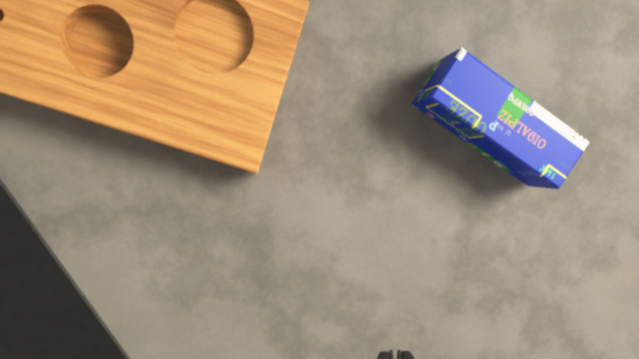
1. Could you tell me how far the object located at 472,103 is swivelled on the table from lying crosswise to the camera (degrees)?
33
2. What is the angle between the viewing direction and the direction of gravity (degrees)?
6
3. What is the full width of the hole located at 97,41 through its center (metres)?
0.024
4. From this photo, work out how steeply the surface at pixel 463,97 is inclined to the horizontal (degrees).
0
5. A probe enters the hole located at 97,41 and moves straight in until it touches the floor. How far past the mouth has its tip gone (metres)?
0.010
